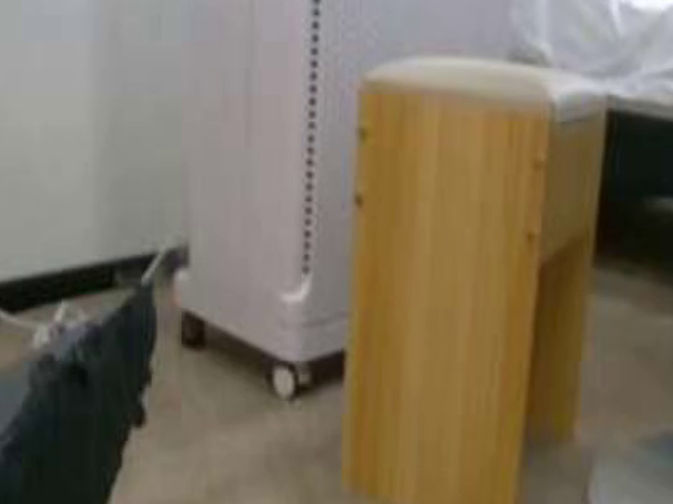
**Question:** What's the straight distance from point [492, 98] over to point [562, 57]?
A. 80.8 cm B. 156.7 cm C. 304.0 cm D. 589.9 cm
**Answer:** B

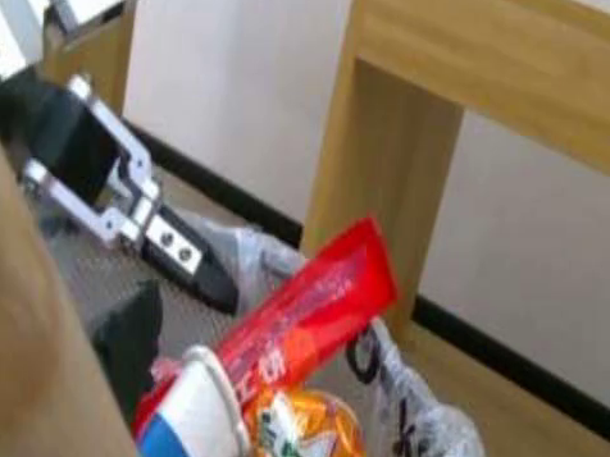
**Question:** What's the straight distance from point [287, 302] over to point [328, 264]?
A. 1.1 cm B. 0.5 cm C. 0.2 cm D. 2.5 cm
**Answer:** D

